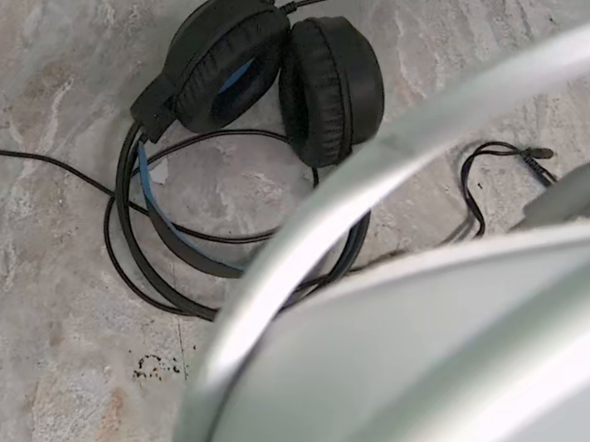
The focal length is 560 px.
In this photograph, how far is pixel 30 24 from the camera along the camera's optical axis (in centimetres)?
45.3

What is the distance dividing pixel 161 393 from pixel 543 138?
36.4cm

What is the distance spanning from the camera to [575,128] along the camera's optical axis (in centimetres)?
51.9

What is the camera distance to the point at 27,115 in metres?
0.425

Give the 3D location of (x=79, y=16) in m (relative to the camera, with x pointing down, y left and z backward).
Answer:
(-0.173, 0.194, -0.465)

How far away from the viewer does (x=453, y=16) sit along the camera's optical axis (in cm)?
54.0

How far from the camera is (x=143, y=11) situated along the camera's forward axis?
48.0 cm

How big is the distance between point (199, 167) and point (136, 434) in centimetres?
19.0

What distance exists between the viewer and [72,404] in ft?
1.193

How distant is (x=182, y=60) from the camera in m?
0.379

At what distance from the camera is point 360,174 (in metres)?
0.074

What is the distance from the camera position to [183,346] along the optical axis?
0.391 m

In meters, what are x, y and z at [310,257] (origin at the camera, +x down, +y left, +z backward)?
(0.004, -0.001, -0.074)

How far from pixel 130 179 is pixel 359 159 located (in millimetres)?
376

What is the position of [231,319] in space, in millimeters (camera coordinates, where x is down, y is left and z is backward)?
(12, 9, -76)

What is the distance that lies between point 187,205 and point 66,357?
137mm
